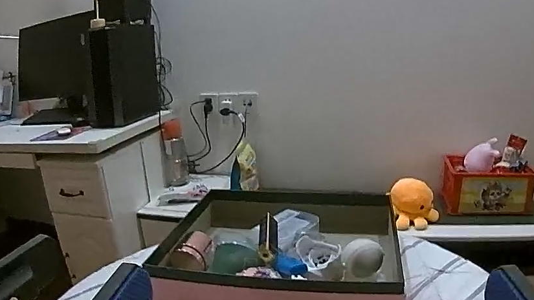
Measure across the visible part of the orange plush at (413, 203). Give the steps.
Actual size ≈ 16.6 cm
Edge pixels: (407, 177), (419, 228)
Size in the image = sqrt((419 - 407)^2 + (228 - 177)^2) = 52 px
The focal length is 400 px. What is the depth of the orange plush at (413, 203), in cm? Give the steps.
Depth = focal length * actual size / size in the image = 400 * 16.6 / 52 = 127.7 cm
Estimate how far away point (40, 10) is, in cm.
155.7
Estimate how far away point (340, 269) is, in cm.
40.6
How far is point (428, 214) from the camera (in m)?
1.236
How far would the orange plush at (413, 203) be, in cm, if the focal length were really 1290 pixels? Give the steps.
Depth = focal length * actual size / size in the image = 1290 * 16.6 / 52 = 411.8 cm
